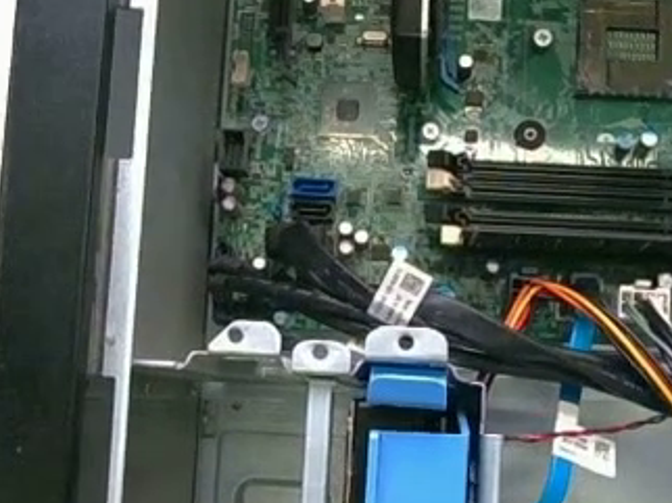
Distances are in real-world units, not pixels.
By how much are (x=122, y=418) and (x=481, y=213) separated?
7.04 inches

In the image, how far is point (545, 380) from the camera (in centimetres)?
26.1

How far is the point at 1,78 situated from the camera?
0.368m

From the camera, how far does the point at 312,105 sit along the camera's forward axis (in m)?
0.332

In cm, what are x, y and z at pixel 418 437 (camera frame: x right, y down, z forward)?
(1.7, 3.9, 17.0)

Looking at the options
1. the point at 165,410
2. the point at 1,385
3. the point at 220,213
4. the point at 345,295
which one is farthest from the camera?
the point at 220,213

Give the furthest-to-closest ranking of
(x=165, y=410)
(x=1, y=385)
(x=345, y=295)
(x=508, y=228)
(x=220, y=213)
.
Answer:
(x=220, y=213), (x=508, y=228), (x=165, y=410), (x=345, y=295), (x=1, y=385)

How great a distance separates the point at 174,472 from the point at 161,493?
0.63 inches

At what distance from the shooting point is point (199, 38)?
0.951 feet

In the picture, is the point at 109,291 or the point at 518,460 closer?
the point at 109,291

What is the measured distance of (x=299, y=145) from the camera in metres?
0.330

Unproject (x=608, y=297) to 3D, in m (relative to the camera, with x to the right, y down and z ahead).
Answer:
(0.101, 0.017, 0.301)

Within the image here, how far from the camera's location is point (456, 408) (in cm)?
17.8

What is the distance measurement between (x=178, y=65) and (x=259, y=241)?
3.36 inches

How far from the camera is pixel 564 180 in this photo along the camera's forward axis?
31.2 cm

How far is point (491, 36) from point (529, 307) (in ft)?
0.383

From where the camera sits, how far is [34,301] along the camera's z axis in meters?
0.165

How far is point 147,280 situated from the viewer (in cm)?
22.9

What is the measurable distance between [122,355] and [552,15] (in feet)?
0.775

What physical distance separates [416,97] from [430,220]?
2.20 inches

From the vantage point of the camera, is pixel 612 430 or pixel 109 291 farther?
pixel 612 430

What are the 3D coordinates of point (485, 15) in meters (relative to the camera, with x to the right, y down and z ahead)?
(0.059, -0.092, 0.334)

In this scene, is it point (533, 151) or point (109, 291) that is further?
point (533, 151)
